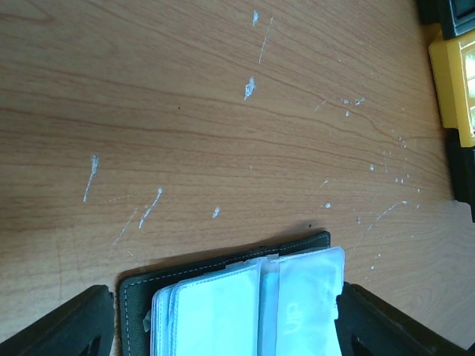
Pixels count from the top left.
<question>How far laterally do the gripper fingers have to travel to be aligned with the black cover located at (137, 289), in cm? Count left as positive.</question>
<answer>3.9</answer>
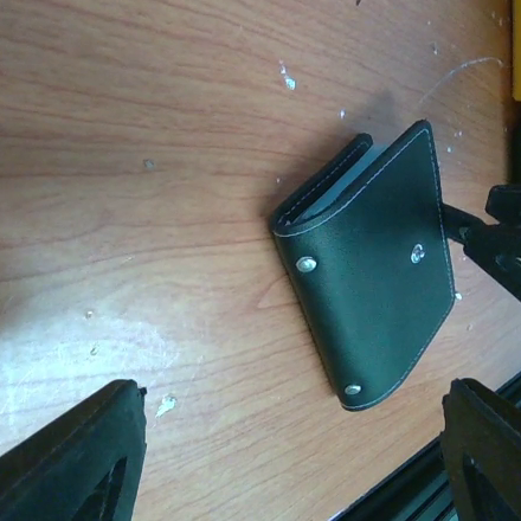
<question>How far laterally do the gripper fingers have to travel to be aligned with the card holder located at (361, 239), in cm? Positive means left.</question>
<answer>-2.6</answer>
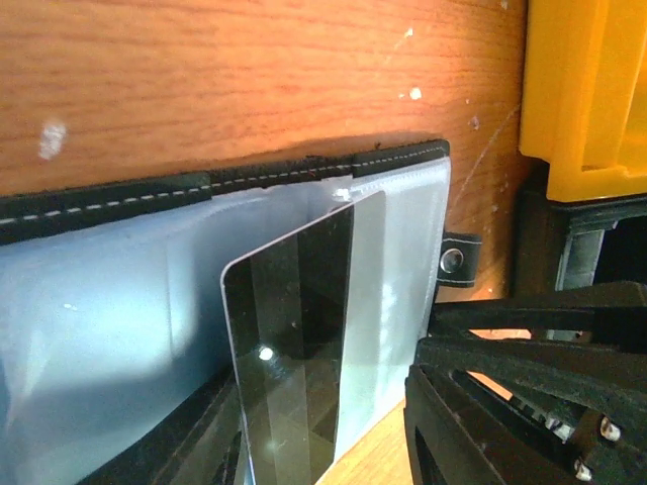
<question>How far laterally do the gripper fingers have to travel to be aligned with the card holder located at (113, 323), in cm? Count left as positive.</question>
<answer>3.7</answer>
